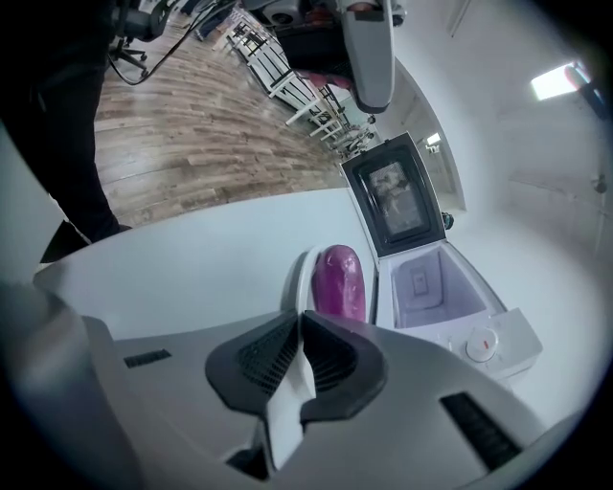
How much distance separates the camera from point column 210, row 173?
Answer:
It's roughly 33.7 in from the lens.
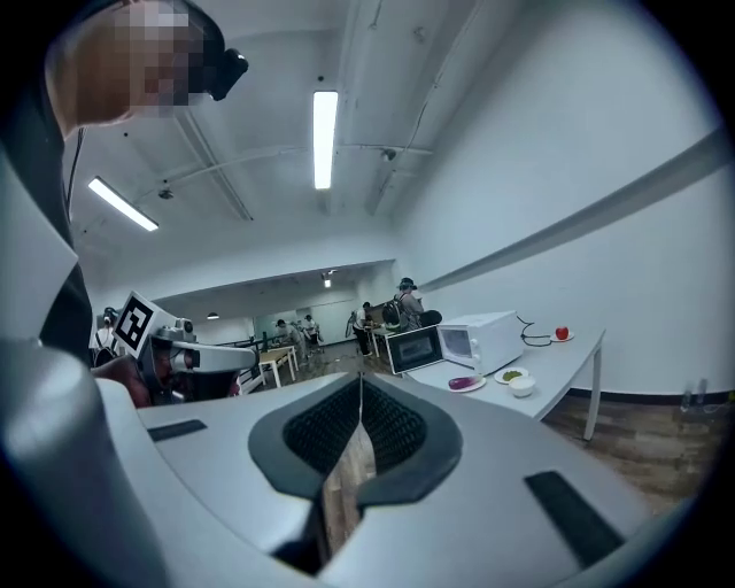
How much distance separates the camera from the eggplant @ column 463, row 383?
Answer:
It's roughly 26.3 in from the lens.
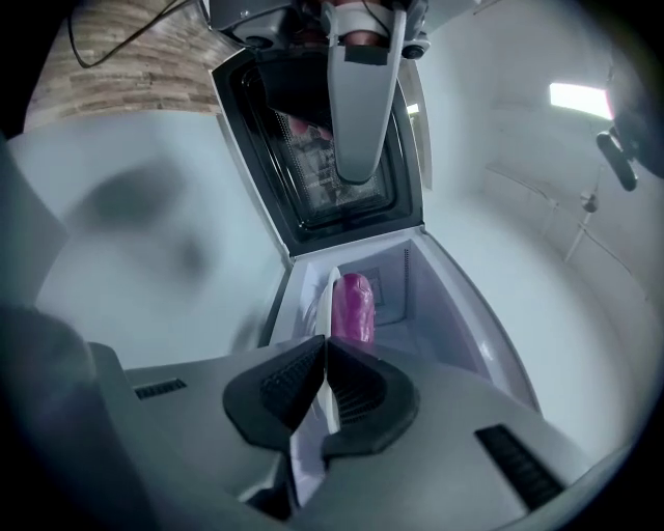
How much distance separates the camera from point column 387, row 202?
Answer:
It's roughly 8.8 in from the lens.
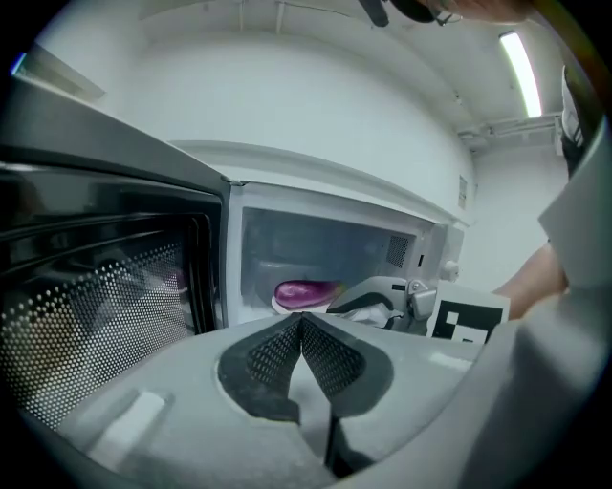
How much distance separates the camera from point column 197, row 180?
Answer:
It's roughly 3.5 in from the lens.
